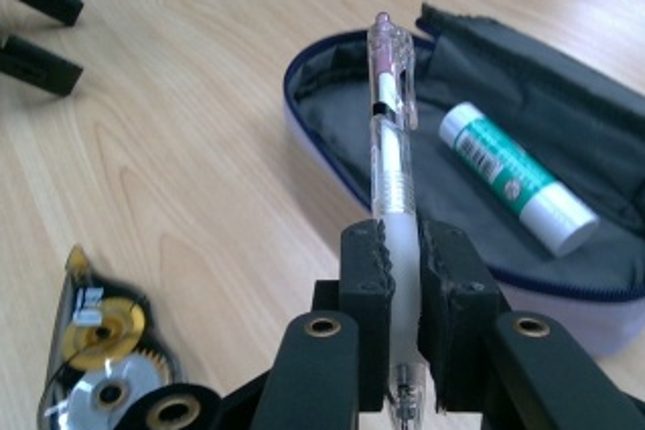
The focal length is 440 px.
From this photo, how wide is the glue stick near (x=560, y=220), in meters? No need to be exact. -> 0.02 meters
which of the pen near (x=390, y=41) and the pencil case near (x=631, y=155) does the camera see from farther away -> the pencil case
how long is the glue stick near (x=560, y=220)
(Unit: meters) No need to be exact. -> 0.10 meters
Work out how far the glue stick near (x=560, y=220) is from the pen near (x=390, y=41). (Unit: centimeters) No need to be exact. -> 11 centimeters
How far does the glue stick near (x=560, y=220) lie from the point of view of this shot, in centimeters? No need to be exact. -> 20 centimeters
